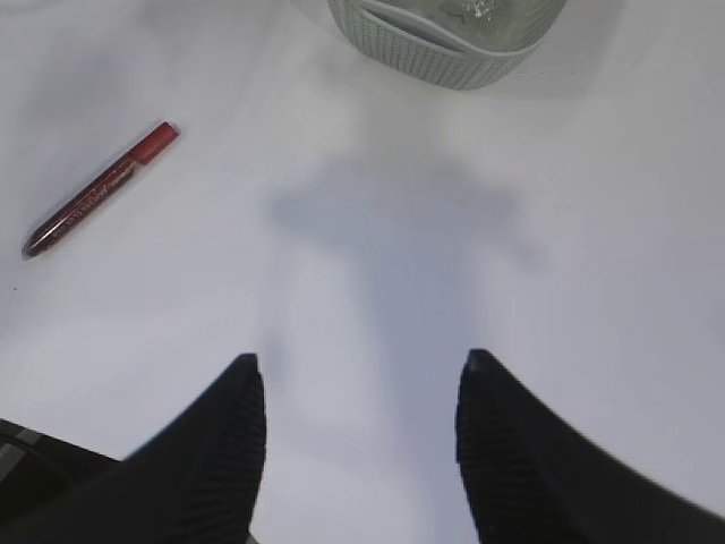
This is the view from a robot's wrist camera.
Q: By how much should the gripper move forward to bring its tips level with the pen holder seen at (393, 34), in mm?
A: 262
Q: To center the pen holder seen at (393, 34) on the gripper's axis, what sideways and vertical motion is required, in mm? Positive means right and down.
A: (+26, -52)
